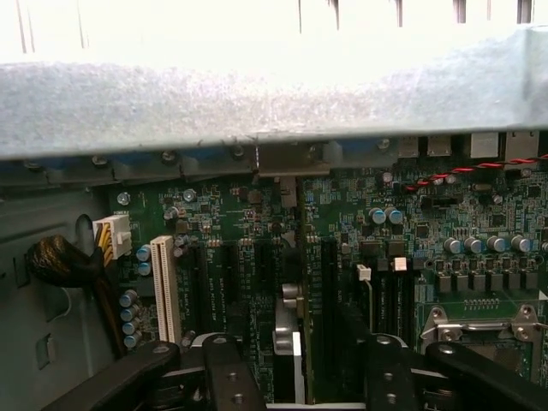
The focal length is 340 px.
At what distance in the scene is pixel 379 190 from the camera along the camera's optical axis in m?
0.204

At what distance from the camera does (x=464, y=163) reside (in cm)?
19.7

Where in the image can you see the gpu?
[290,329]

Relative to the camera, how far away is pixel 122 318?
0.701 feet

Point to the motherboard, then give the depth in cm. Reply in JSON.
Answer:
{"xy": [445, 223], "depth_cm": 20.6}

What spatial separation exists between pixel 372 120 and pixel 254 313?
184mm

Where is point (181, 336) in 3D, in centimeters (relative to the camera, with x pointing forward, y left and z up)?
(21.8, 5.9, -8.2)

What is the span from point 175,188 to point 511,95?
0.184m

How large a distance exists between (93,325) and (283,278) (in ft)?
0.388

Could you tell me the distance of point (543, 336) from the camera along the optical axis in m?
0.212

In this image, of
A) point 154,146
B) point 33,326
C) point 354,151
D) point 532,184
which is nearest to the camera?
point 154,146

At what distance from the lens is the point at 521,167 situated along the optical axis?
17.6cm

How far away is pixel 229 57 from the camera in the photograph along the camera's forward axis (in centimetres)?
5.3

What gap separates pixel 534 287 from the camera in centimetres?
20.2

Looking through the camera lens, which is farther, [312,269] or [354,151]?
[312,269]

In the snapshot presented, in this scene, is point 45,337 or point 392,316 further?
point 392,316

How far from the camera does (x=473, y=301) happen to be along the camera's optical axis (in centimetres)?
21.1

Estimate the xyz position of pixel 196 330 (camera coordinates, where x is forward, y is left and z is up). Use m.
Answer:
(0.219, 0.050, -0.079)

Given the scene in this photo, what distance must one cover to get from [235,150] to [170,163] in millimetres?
19
